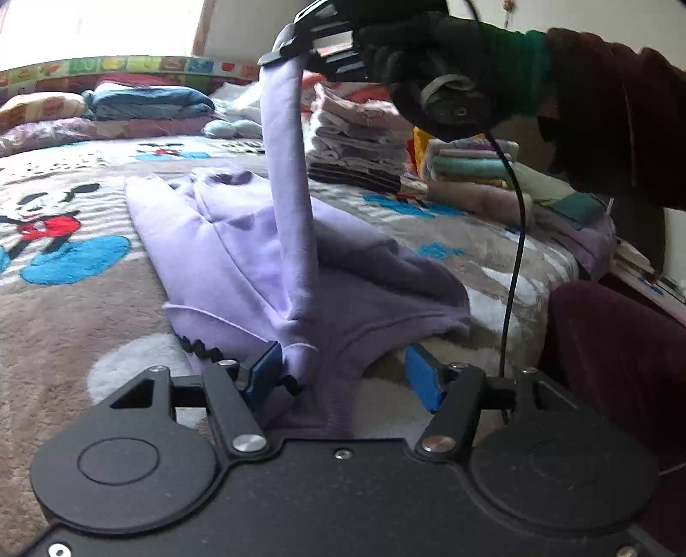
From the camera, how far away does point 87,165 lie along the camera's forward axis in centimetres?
49.1

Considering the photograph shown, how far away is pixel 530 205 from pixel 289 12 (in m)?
1.957

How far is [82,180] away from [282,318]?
19.43 inches

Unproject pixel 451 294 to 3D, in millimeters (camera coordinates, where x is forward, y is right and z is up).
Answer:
(258, 91, -17)

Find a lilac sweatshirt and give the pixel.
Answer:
[240, 239]

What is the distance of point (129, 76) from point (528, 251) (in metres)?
1.742

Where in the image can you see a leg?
(621, 364)

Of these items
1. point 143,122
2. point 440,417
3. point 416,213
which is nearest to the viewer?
point 440,417

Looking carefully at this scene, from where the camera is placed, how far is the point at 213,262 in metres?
0.219

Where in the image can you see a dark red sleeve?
(621, 107)

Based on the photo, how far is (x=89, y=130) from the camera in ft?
2.613

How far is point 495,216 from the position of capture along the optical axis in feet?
1.992

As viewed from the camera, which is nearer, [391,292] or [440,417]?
[440,417]

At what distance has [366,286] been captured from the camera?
0.814 feet

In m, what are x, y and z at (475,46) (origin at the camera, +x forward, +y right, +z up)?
(0.149, 0.083, 0.144)

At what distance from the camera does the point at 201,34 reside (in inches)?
49.58

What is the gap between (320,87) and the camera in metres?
0.615

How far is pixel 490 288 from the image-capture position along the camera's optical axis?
0.314 metres

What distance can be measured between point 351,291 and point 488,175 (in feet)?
1.789

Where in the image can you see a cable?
(518,256)

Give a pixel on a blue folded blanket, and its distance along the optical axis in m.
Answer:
(150,102), 0.962 m

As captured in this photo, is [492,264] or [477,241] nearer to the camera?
[492,264]

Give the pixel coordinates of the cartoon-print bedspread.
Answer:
(64, 266)
